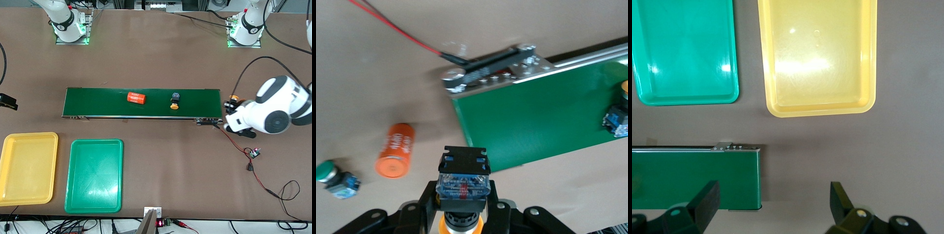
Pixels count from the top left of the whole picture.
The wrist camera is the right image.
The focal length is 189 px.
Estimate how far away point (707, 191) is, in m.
0.130
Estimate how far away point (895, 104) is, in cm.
48.1
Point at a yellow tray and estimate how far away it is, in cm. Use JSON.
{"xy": [817, 58], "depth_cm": 46.4}
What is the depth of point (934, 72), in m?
0.466
